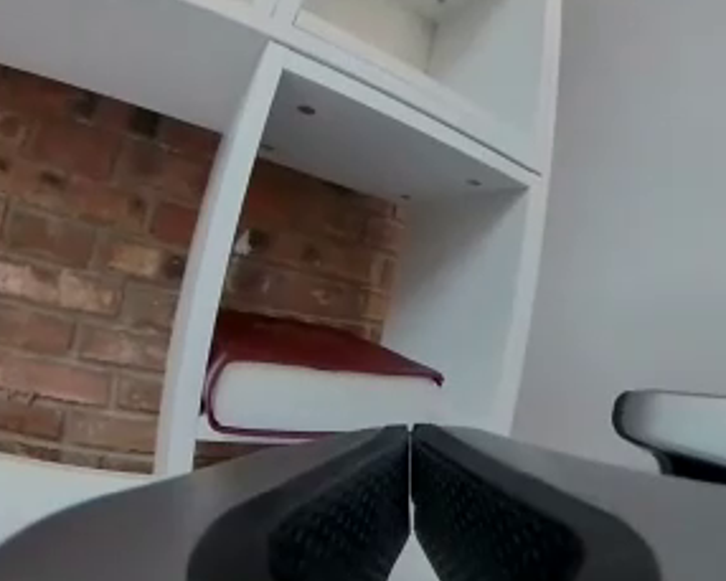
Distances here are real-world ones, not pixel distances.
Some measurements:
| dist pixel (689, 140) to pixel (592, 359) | 0.404 m |
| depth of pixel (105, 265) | 0.441 m |
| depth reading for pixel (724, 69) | 0.397 m |
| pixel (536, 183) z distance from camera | 0.336 m |
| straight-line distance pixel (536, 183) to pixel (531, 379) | 0.471 m |
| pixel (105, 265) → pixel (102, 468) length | 0.265 m |
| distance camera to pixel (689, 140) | 0.460 m |
